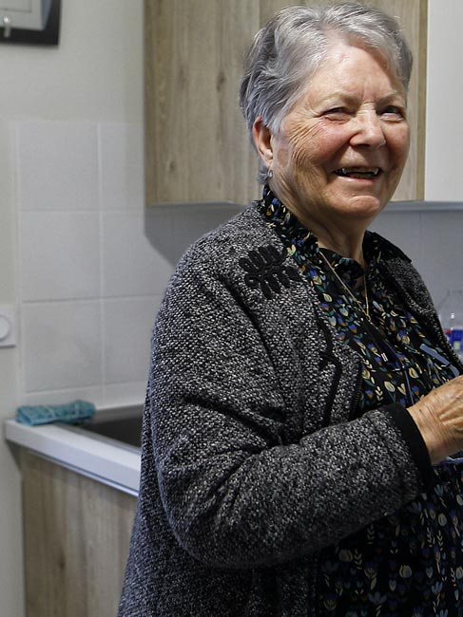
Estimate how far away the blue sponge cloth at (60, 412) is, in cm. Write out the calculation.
Endpoints: (14, 418), (96, 409)
Actual size ≈ 15.7 cm
Size in pixels = √((96 − 14)² + (418 − 409)²) = 82 px
Focal length ≈ 1080 px
Depth = focal length × actual size / size in pixels = 1080 × 15.7 / 82 = 206.8 cm
